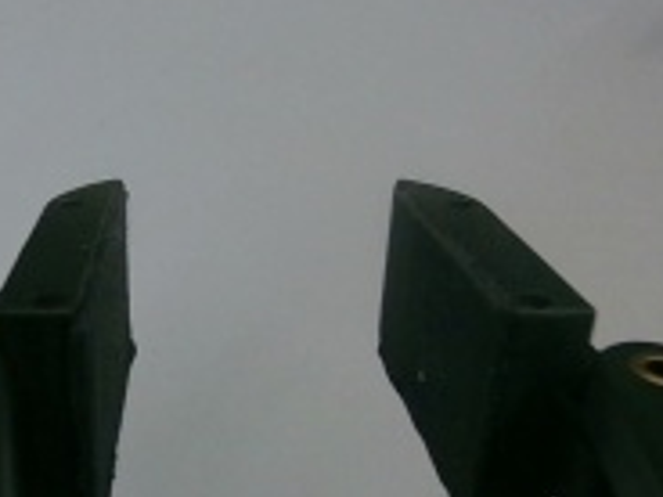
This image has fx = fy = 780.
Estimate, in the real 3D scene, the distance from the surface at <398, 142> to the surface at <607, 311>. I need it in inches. 4.1 inches
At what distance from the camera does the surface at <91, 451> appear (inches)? 3.2 inches
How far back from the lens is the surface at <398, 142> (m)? 0.330 meters
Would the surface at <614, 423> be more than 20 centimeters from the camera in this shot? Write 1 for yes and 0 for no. 0
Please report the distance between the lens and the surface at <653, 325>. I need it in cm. 28.5 centimeters
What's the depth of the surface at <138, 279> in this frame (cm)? 26.5 centimeters
